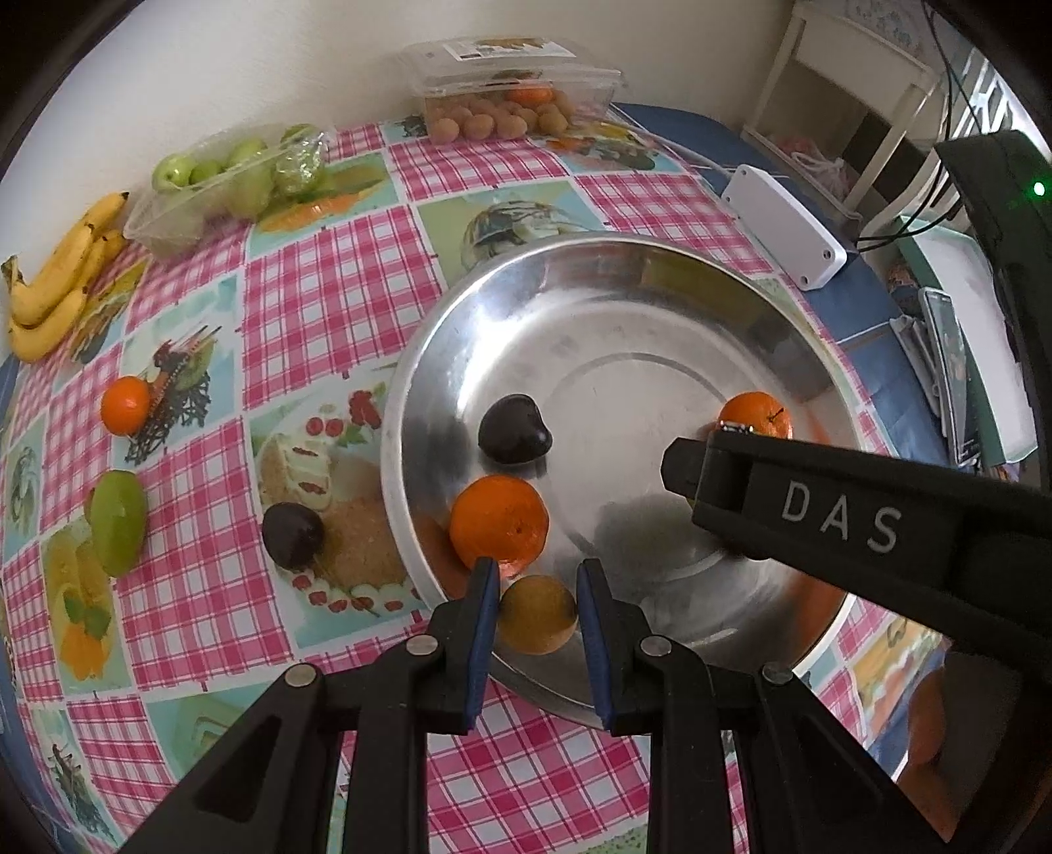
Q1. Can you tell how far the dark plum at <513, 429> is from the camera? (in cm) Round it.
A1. Roughly 16 cm

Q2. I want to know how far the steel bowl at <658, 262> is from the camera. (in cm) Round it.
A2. Roughly 20 cm

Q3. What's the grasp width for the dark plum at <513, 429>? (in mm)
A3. Roughly 28 mm

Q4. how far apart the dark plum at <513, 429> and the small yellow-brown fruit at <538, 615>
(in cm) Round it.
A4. Roughly 8 cm

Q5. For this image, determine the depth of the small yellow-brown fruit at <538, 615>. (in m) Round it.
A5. Roughly 0.11 m

